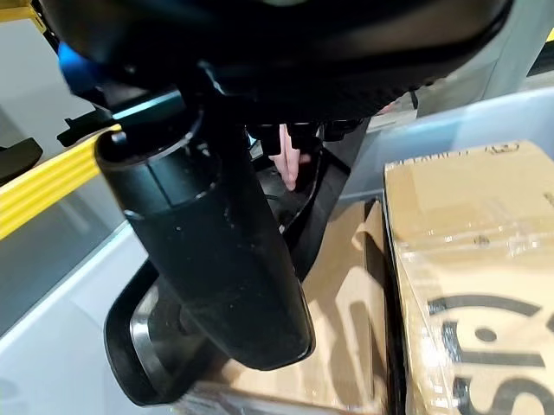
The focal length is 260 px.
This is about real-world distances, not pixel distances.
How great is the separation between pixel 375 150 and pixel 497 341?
0.232 meters

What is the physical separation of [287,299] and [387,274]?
6.81 inches

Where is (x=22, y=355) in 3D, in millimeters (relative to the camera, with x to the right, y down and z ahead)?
(-240, 133, 243)

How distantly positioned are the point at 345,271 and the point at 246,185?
7.55 inches

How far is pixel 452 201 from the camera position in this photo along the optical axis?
214mm

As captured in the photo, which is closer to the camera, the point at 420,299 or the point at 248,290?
the point at 248,290

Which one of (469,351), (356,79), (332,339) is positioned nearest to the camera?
(356,79)

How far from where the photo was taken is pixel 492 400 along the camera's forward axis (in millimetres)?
123

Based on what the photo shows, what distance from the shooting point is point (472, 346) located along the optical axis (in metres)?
0.141

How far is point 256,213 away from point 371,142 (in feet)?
0.957

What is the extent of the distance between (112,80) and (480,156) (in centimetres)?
28.9

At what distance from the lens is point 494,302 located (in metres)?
0.152

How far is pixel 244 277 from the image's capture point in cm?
6.5

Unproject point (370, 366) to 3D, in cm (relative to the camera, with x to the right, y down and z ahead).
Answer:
(6.2, 9.9, 17.2)

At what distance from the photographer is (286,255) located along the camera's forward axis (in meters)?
0.075

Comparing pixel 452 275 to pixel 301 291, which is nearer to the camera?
pixel 301 291

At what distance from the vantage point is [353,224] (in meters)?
0.267

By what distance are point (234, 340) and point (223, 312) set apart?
13mm

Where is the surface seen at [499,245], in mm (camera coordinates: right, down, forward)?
(150, 21, 176)

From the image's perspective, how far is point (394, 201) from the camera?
0.235 meters

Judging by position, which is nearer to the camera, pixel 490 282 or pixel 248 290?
pixel 248 290

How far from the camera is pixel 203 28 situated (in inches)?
1.57

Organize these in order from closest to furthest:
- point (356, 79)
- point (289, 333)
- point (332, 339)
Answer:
point (356, 79), point (289, 333), point (332, 339)
